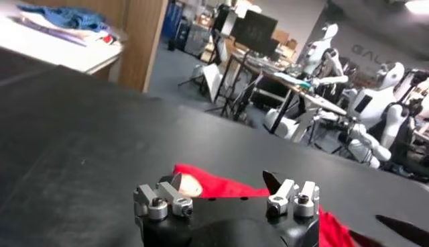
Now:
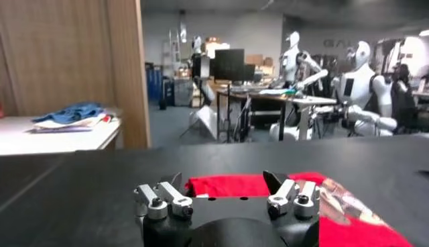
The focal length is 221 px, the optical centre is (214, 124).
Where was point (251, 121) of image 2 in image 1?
[252, 96]
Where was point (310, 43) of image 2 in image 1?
[339, 42]
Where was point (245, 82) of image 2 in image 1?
[262, 56]
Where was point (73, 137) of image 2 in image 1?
[62, 46]
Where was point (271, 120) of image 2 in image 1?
[271, 103]
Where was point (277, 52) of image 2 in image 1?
[305, 37]
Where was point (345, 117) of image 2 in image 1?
[347, 133]
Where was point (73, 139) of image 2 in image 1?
[61, 49]
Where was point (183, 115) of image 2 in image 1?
[188, 65]
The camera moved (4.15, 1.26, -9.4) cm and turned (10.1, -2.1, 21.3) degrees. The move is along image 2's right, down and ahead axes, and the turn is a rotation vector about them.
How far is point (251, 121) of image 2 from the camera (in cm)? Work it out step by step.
Same point in image 1: (252, 96)
Lens distortion: small
Corrected for the turn = (252, 96) rotated by (-10.1, 2.1, -21.3) degrees = (254, 121)
Disparity in x = 254 − 251 = 3 px, too small to triangulate
Estimated depth ≈ 411.0 cm
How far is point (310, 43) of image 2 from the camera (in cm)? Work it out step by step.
Same point in image 1: (339, 42)
Lens distortion: small
Corrected for the turn = (339, 42) rotated by (-10.1, 2.1, -21.3) degrees = (311, 44)
Disparity in x = 311 − 310 = 1 px, too small to triangulate
Estimated depth ≈ 673.2 cm
